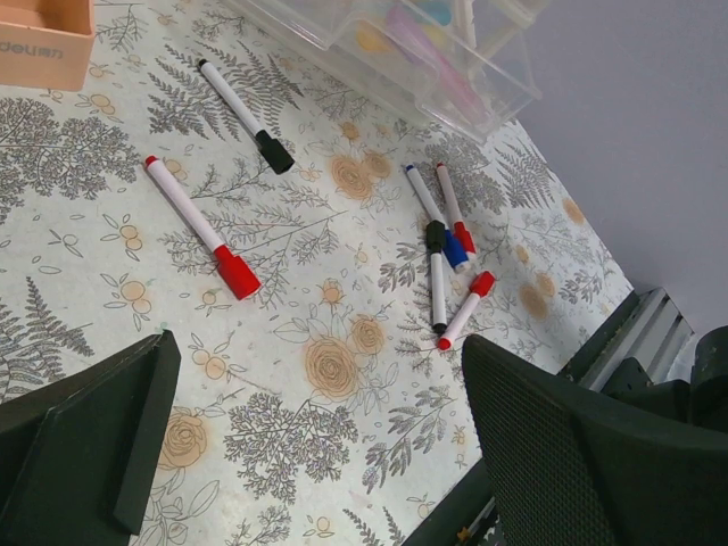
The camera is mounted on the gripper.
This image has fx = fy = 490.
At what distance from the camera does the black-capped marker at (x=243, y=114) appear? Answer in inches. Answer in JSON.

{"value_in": 14.1}

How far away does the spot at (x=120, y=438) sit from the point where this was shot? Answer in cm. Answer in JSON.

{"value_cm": 10.2}

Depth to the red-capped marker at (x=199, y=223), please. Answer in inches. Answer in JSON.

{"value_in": 11.4}

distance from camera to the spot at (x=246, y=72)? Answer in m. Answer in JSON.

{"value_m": 0.394}

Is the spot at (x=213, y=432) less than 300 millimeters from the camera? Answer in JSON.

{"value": true}

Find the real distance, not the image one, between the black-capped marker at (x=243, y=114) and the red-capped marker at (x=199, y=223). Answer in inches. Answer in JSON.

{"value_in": 4.4}

